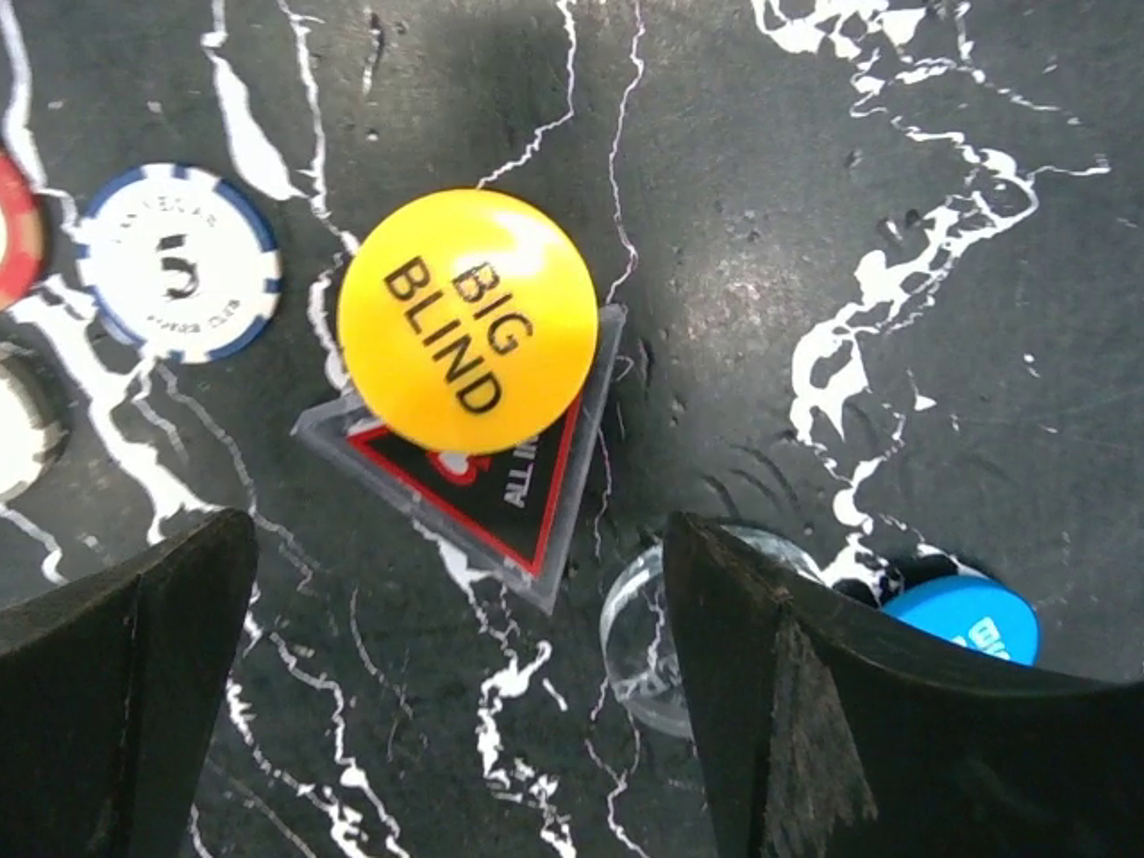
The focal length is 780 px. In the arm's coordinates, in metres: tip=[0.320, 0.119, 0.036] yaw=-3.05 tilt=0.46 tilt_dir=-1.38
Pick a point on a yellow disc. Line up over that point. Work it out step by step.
Yellow disc: at (469, 304)
Going straight down, the gripper lands at: (461, 484)
Error right in the image: about 0.003 m
Error up in the image: about 0.040 m
Image right, in the arm's axes = (cos(yaw), sin(yaw)) = (cos(-3.05), sin(-3.05)) = (-0.996, -0.091)
Image up, in the arm's axes = (-sin(yaw), cos(yaw)) = (0.091, -0.996)
Move = error right * image right + error up * image up = 0.003 * (-0.996, -0.091) + 0.040 * (0.091, -0.996) = (0.001, -0.040) m
New position = tip + move = (0.320, 0.119) + (0.001, -0.040) = (0.321, 0.079) m
Distance to move = sqrt(0.001^2 + (-0.040)^2) = 0.040 m
Lined up to begin with (within 0.02 m)? 0.040 >= 0.02, so no
